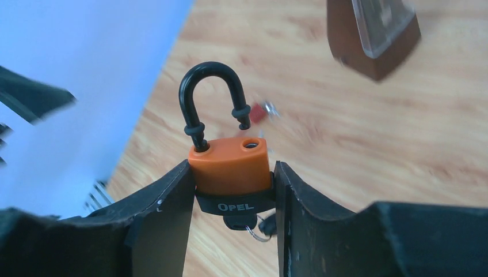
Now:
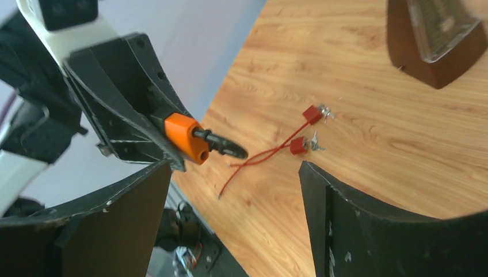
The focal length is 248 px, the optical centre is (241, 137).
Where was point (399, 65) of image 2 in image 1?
[340, 57]
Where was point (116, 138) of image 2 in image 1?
moved
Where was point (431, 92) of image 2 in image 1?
[372, 86]
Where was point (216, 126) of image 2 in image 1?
[153, 128]
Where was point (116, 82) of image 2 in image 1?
out of view
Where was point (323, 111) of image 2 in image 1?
[268, 108]
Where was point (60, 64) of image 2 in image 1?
out of view
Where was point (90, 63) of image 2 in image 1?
moved
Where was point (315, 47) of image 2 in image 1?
[255, 38]
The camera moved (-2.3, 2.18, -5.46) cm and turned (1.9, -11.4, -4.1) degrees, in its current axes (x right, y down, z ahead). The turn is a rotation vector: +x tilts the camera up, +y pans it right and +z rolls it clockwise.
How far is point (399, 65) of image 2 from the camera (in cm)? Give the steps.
Same point in image 1: (340, 57)
Lens distortion: small
Without the rotation = (340, 57) rotated by (-1.9, 11.4, 4.1) degrees = (408, 68)
Shift in x = 408 - 399 = 9 px, too small to triangulate
Depth by eye ~ 43.3 cm
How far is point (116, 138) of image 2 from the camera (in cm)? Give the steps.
Same point in image 1: it moved, so can't triangulate
Depth by eye ~ 21.8 cm
